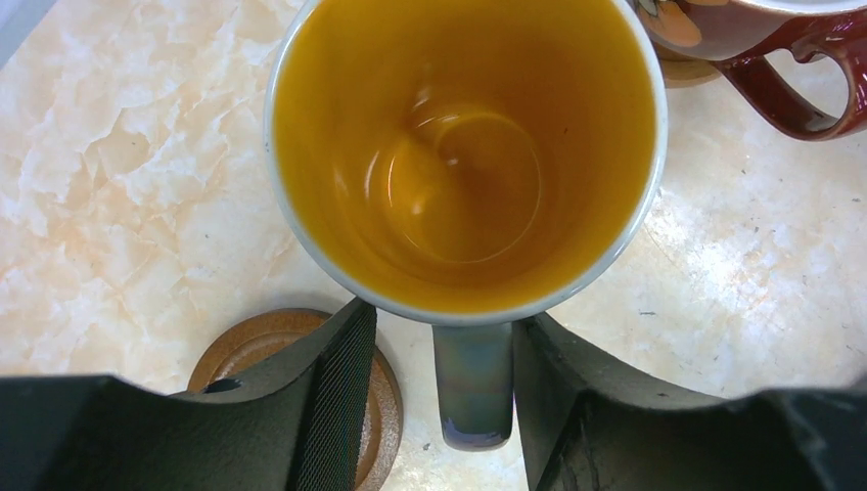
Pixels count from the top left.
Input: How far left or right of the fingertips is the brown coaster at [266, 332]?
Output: left by 8.6 centimeters
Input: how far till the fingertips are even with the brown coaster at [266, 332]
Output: around 2.6 centimeters
